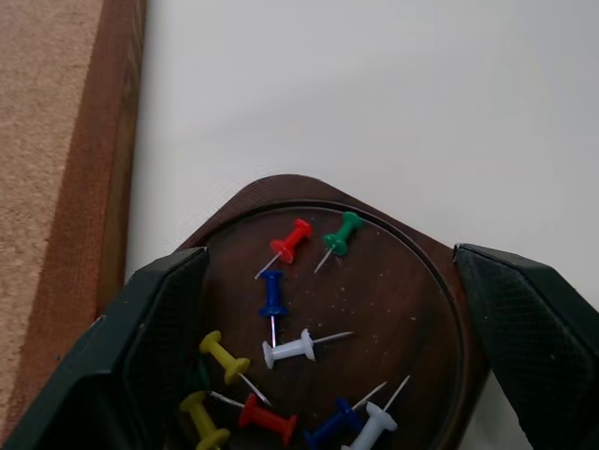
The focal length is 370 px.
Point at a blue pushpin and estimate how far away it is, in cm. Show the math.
Position in the image: (273, 309)
Endpoints: (273, 271), (273, 347)
Size in the image = 347 - 271 = 76 px
Real size ≈ 2.2 cm
Depth = focal length * real size / size in the image = 370 * 2.2 / 76 = 10.7 cm
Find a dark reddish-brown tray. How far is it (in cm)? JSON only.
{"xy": [394, 292], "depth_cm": 10.7}
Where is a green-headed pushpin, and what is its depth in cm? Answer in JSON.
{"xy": [335, 241], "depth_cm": 11.5}
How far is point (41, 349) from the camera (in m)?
0.097
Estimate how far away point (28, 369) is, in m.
0.095
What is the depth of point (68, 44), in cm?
19.7
